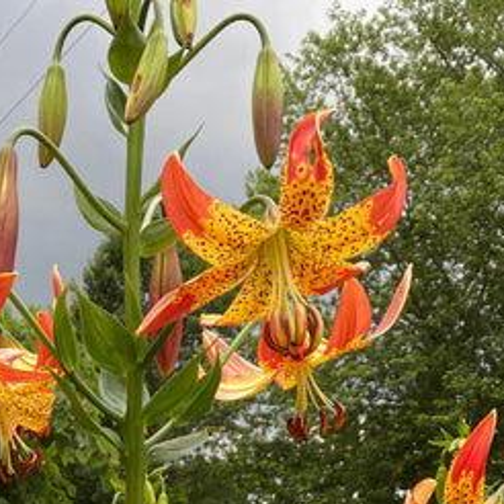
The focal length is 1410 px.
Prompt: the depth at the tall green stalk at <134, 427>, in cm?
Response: 80.0 cm

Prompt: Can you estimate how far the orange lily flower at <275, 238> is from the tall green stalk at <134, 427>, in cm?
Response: 15.9 cm

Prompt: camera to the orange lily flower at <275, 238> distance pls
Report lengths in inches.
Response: 34.1 in

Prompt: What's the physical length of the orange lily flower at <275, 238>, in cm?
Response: 18.4 cm

